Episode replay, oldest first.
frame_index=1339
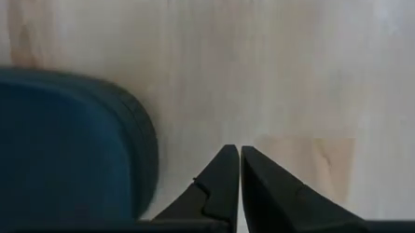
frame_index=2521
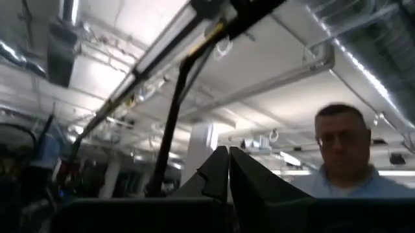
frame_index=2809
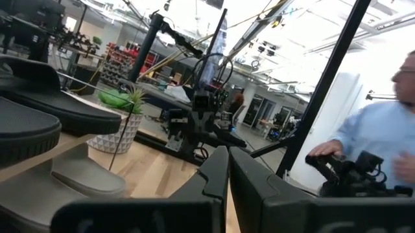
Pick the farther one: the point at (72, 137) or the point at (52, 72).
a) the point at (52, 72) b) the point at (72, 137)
a
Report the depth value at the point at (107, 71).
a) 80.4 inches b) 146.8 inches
b
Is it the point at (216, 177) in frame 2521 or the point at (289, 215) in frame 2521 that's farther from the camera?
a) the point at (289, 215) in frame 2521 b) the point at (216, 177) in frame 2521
b
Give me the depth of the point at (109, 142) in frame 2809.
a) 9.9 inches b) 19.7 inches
b
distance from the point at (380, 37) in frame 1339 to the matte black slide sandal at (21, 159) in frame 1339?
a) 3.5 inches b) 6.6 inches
b
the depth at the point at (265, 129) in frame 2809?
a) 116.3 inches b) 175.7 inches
b
